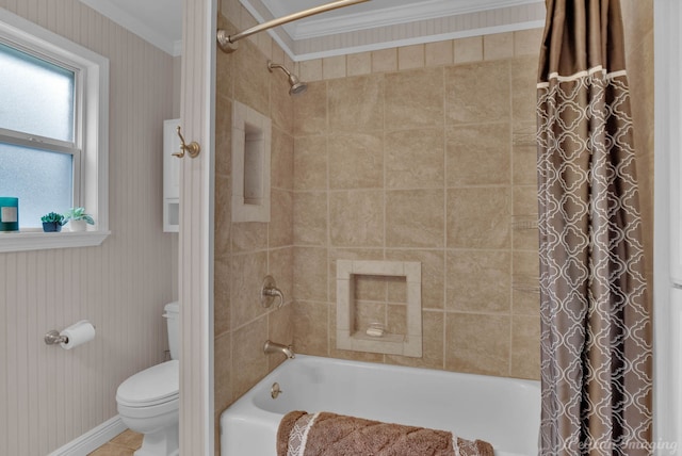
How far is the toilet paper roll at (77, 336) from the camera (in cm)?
196.5
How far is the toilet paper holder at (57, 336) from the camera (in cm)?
193.4
